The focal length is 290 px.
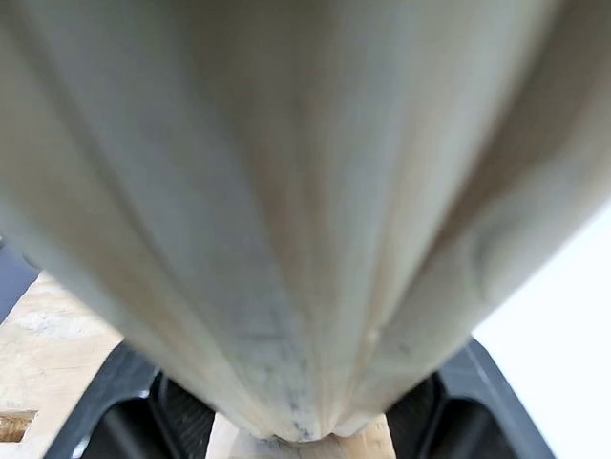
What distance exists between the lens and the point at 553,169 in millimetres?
127
